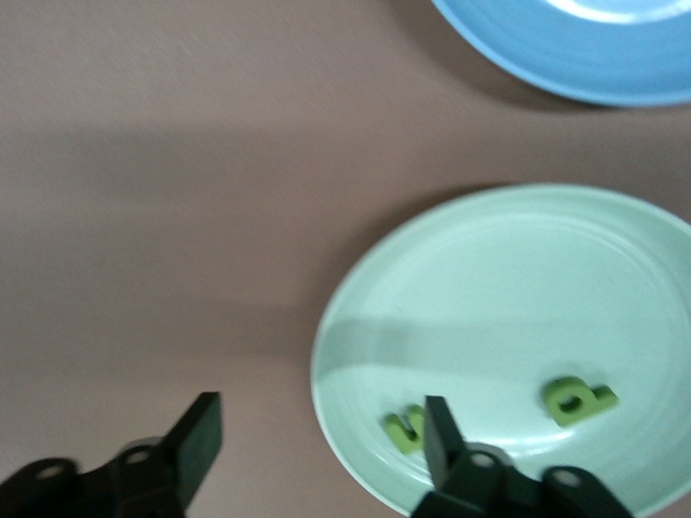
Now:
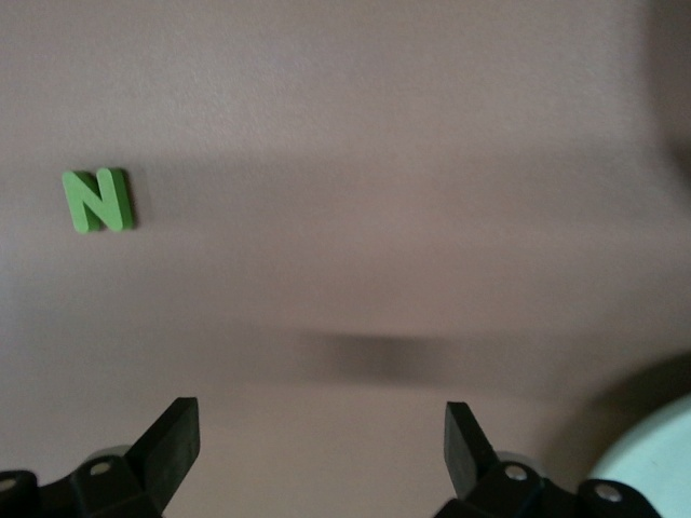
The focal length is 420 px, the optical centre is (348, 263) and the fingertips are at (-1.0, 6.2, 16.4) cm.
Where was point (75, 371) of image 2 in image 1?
out of view
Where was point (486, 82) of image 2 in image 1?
out of view
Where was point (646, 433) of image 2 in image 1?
[386, 265]
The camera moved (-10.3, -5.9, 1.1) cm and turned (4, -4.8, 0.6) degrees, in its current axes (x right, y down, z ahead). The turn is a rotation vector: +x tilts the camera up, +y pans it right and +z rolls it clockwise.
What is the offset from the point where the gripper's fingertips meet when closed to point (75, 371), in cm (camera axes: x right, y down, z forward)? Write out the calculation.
Same point in image 1: out of view, so can't triangulate
Estimated depth ≈ 25.7 cm
Right of the camera ≈ -17.0 cm
Down from the camera ≈ 6.7 cm
Offset = (right, down, depth) − fingertips = (-17.0, 6.7, 25.7) − (-1.0, 6.2, 16.4) = (-16.0, 0.5, 9.3) cm
Between the fingers? no
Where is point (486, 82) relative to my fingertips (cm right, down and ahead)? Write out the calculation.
Same point in image 1: out of view, so can't triangulate
Estimated depth ≈ 16.8 cm
Right of the camera = (x − centre x) × depth ÷ focal length = (486 − 348) × 16.8 ÷ 420 = 5.5 cm
Down from the camera = (y − centre y) × depth ÷ focal length = (82 − 263) × 16.8 ÷ 420 = -7.2 cm
Offset = (right, down, depth) − fingertips = (5.5, -7.2, 16.8) − (-1.0, 6.2, 16.4) = (6.5, -13.4, 0.4) cm
Between the fingers? no
